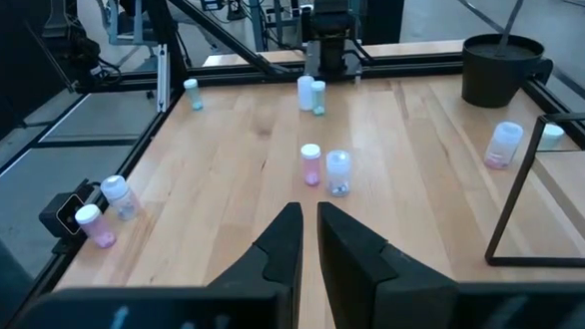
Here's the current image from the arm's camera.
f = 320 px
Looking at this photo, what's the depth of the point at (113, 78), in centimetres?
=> The camera is 80.8 centimetres from the point at (113, 78).
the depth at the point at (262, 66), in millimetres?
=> The depth is 729 millimetres.
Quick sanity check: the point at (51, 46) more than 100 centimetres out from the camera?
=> No.
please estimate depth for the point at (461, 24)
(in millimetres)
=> The depth is 3296 millimetres.
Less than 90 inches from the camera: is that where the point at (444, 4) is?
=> No.
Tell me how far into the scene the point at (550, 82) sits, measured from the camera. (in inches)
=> It's about 91.7 inches away.
